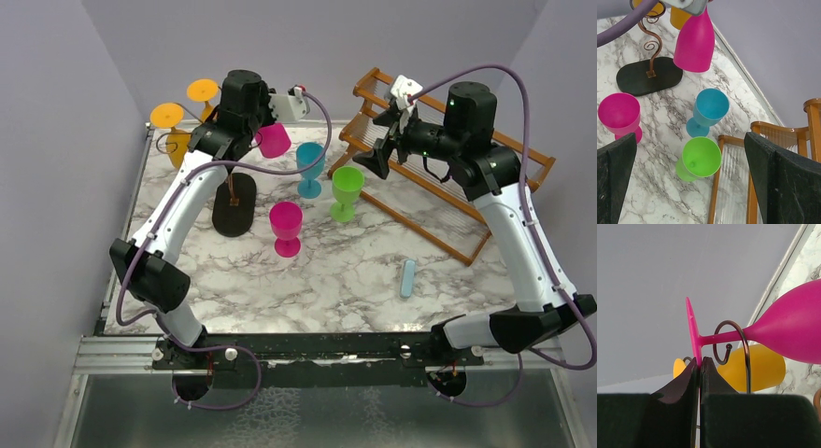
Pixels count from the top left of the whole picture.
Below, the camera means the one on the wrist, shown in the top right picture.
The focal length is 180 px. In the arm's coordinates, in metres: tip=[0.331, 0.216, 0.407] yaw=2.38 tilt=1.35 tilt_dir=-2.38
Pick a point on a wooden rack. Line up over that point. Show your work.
Wooden rack: pixel (813, 126)
Where the gripper would land: (663, 184)
Gap right in the image ≈ 0.230 m
Gap up in the image ≈ 0.066 m
Image right, in the arm's axes = (cos(yaw), sin(yaw)) = (cos(2.38), sin(2.38)) = (-0.724, 0.690)
Image up, in the arm's axes = (-sin(yaw), cos(yaw)) = (-0.690, -0.724)
Move = gap right × image right + gap up × image up = 0.230 × (-0.724, 0.690) + 0.066 × (-0.690, -0.724) = (-0.212, 0.111) m
Target = tip + move = (0.331, 0.216) + (-0.212, 0.111) = (0.119, 0.327) m
Length of the move = √((-0.212)² + 0.111²) = 0.239 m
Lined up before the move (within 0.02 m)? 0.239 ≥ 0.02, so no
